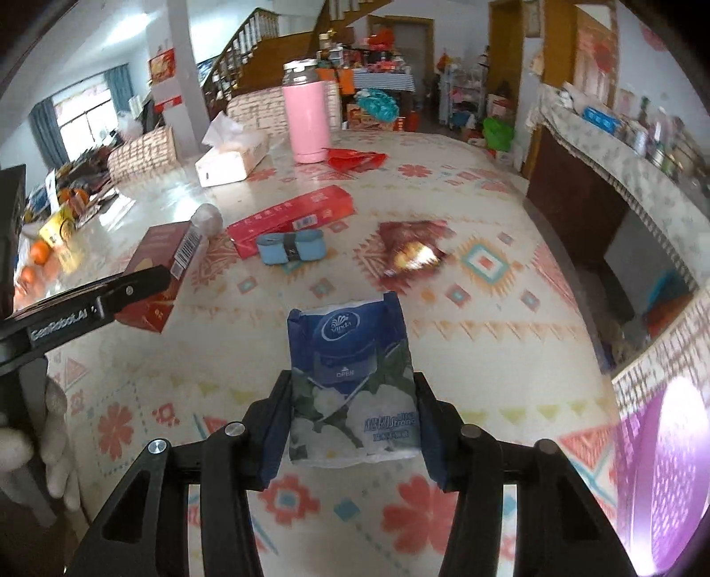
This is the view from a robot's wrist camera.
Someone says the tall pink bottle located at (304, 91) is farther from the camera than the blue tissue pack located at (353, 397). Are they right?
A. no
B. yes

B.

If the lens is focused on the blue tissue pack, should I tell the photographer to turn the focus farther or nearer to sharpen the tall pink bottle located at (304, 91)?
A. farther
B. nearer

A.

